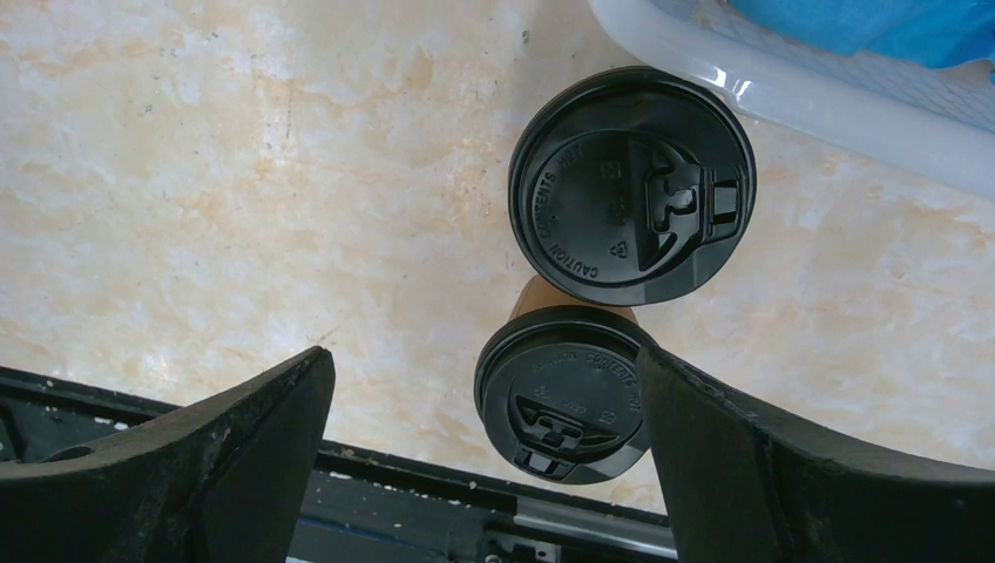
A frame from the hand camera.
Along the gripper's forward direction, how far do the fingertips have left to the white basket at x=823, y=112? 5.7 centimeters
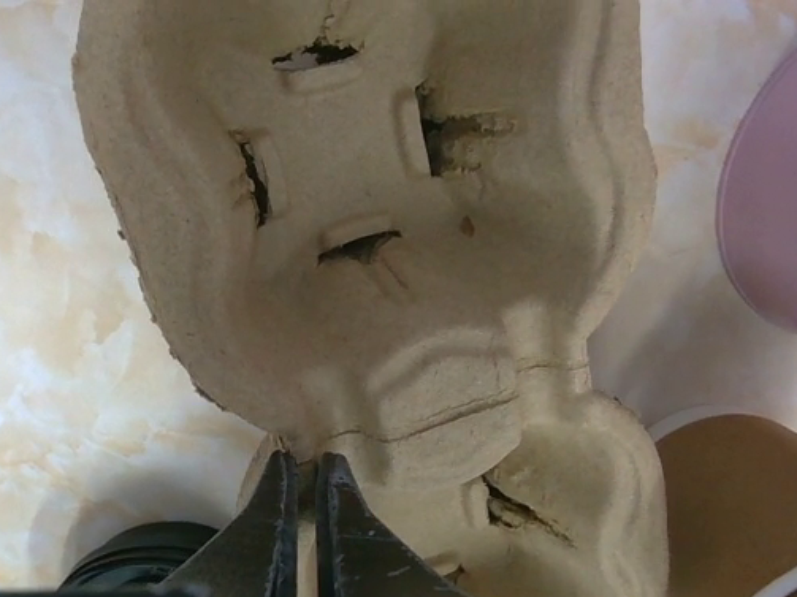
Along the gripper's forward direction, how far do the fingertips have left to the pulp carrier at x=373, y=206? 5.2 centimeters
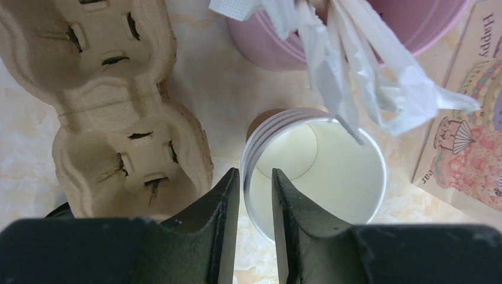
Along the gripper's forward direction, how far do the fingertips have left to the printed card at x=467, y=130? 8.9 centimeters
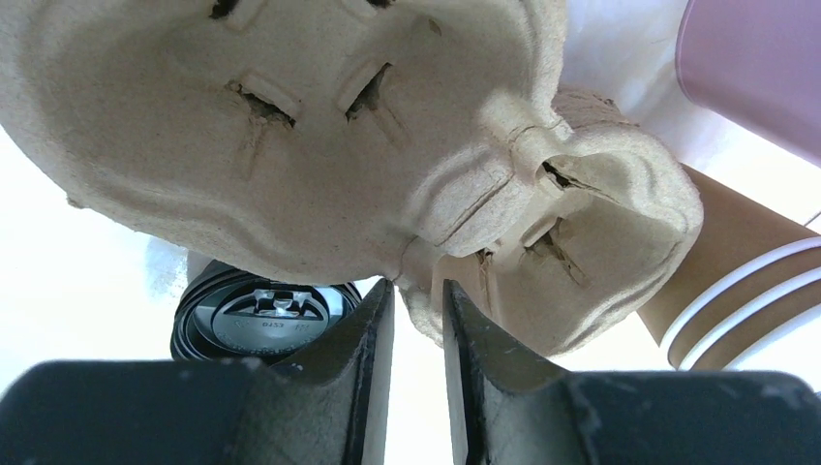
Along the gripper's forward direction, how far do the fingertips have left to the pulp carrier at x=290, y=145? 3.3 centimeters
